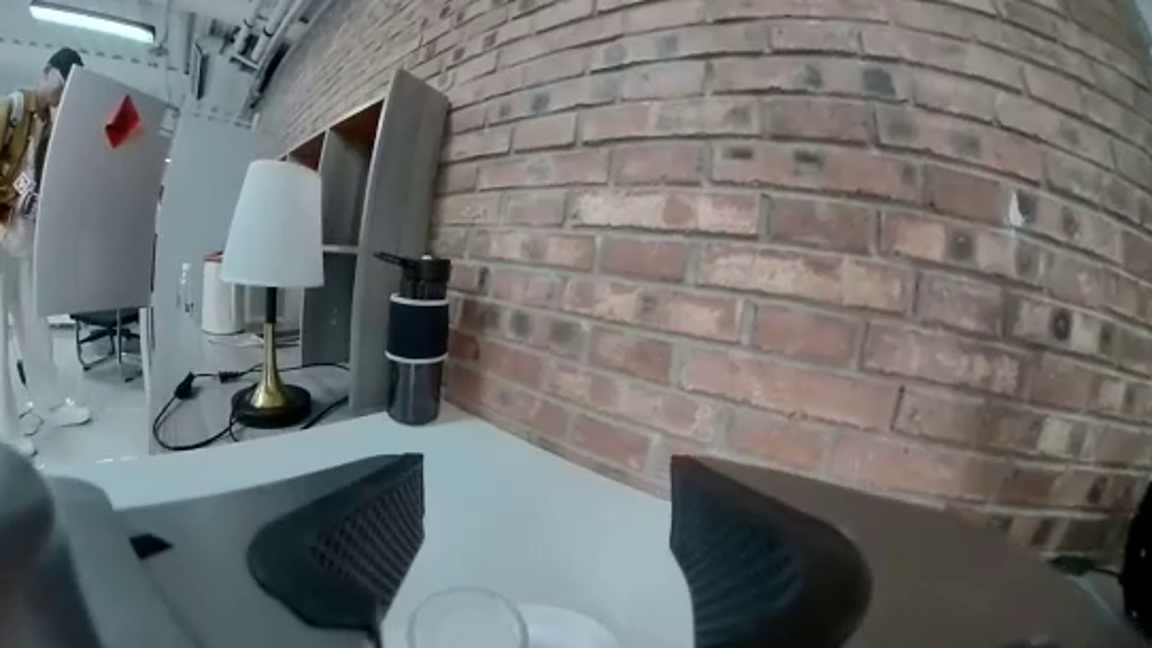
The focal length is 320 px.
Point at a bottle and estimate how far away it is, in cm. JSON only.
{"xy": [417, 317], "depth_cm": 43.3}
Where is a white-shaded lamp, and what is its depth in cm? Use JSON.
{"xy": [277, 224], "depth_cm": 35.9}
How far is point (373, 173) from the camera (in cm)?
47.5
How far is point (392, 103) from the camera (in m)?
0.47
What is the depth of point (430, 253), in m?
0.60
